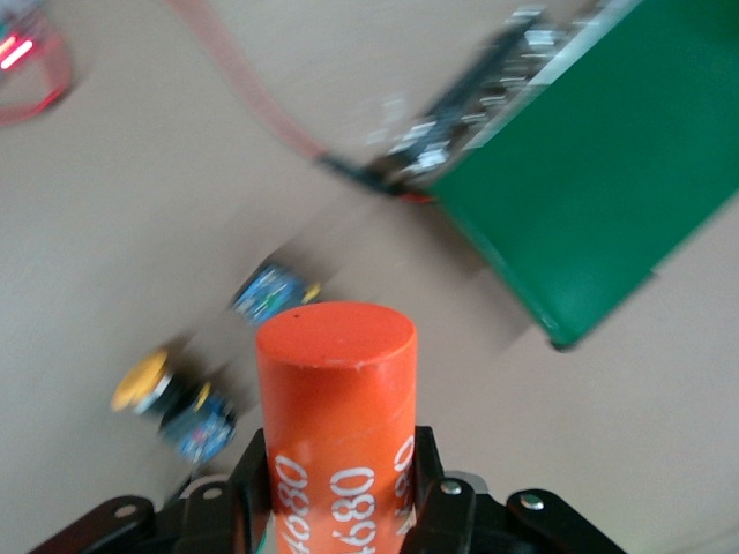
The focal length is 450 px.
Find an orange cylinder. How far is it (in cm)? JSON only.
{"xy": [337, 360], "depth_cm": 11.2}
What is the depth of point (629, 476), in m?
0.458
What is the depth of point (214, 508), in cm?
10.7
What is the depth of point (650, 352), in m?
0.410
